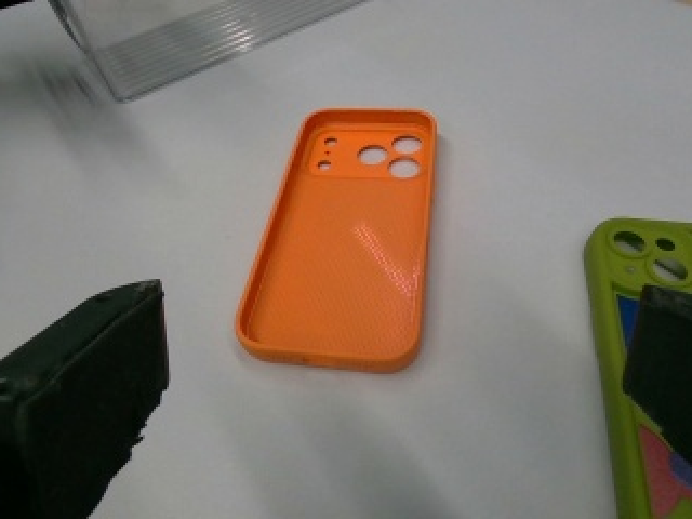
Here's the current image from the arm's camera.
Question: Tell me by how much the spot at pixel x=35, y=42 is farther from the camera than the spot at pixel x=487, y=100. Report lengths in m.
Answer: 0.127 metres.

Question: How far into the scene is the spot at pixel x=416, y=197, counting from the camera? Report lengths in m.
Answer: The spot at pixel x=416, y=197 sits about 0.238 metres away.

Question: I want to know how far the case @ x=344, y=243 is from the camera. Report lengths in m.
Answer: That's 0.224 metres.

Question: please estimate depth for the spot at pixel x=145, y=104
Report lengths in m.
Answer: Maybe 0.326 metres.

